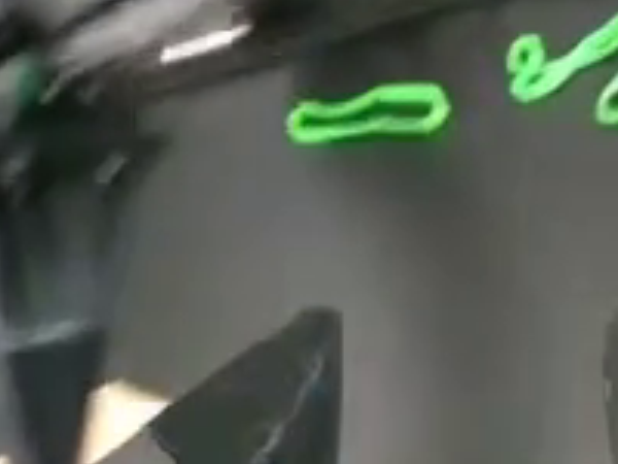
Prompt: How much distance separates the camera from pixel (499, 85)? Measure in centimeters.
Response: 43.6 centimeters

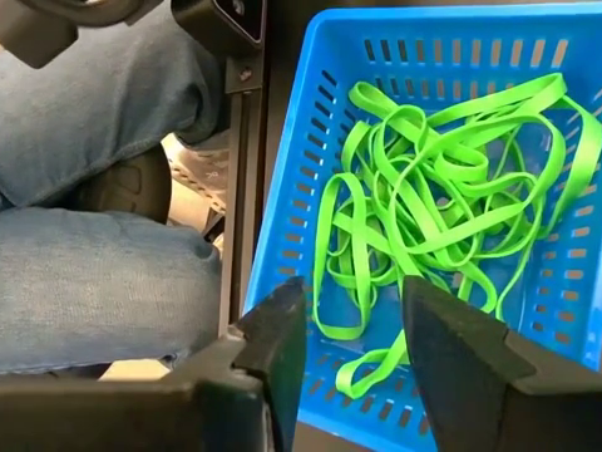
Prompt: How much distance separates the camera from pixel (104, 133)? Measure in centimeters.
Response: 50.3 centimeters

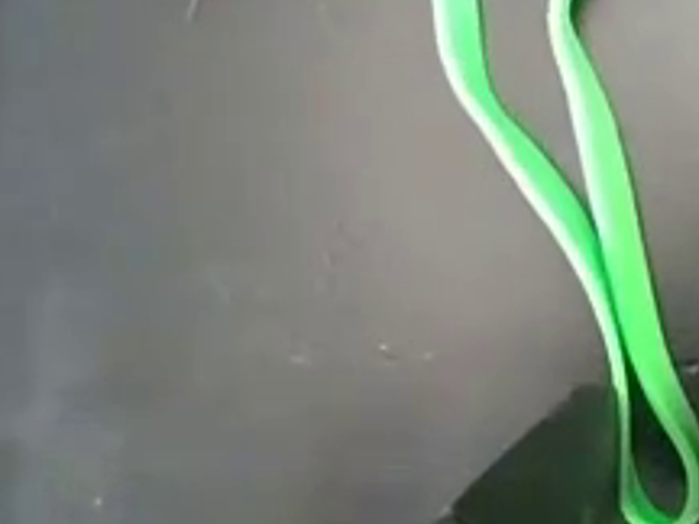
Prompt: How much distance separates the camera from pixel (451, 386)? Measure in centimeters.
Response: 12.0 centimeters

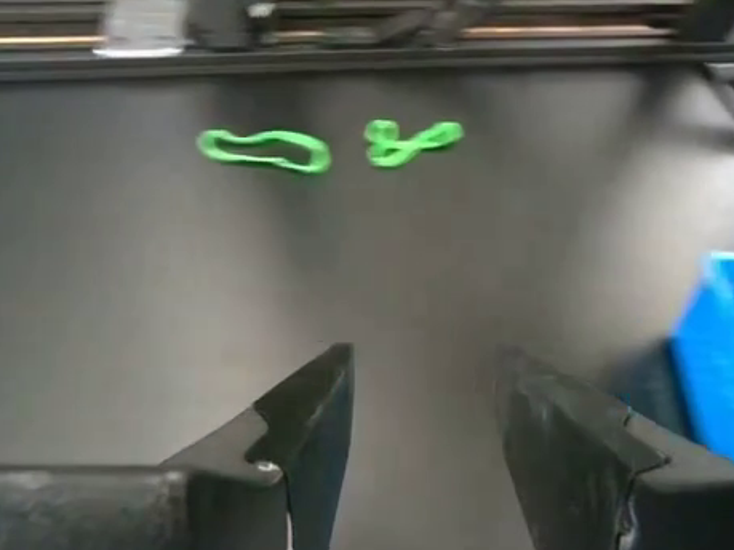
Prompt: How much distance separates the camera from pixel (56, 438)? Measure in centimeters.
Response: 23.5 centimeters

